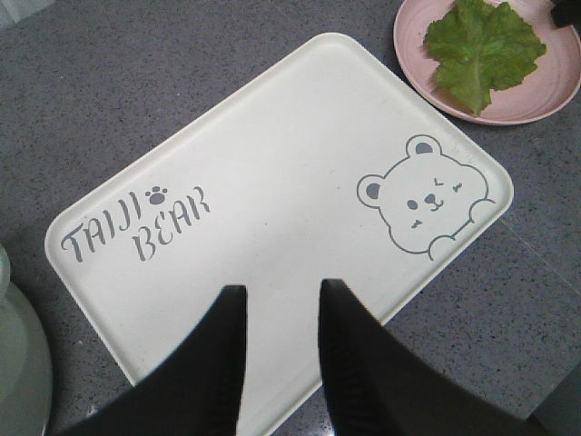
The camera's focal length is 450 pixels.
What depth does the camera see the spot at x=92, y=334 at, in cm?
The camera is 39.5 cm from the spot at x=92, y=334.
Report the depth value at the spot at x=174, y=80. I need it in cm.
Somewhere near 49.9 cm.
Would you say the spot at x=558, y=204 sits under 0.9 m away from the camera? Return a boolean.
true
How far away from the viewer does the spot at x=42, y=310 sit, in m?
The camera is 0.403 m from the spot at x=42, y=310.
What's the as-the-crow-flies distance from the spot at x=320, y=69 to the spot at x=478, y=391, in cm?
Somewhere around 34.4 cm.
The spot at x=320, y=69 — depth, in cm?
The depth is 49.2 cm.
